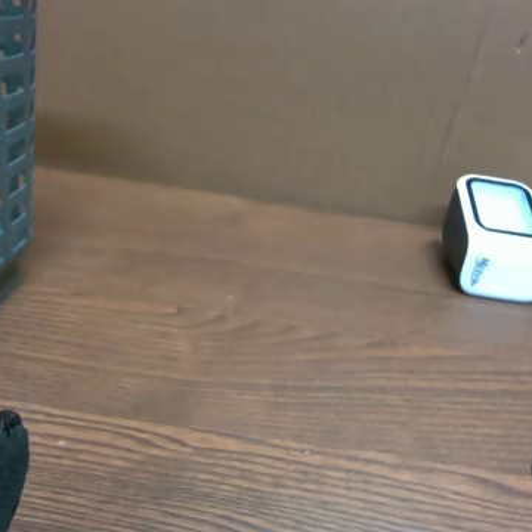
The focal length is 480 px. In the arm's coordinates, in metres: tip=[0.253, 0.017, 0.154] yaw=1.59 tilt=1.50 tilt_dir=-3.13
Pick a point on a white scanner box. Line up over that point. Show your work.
White scanner box: pixel (500, 250)
Where the gripper would land: below the picture
Error right in the picture ≈ 0.234 m
Error up in the picture ≈ 0.339 m
Picture right, in the arm's axes = (cos(yaw), sin(yaw)) = (cos(1.59), sin(1.59)) = (-0.019, 1.000)
Picture up, in the arm's axes = (-sin(yaw), cos(yaw)) = (-1.000, -0.019)
Move = error right · picture right + error up · picture up = 0.234 · (-0.019, 1.000) + 0.339 · (-1.000, -0.019) = (-0.343, 0.228) m
Target = tip + move = (0.253, 0.017) + (-0.343, 0.228) = (-0.090, 0.245) m
Distance to move = √((-0.343)² + 0.228²) = 0.412 m
Lined up to begin with (within 0.02 m)? 0.412 ≥ 0.02, so no
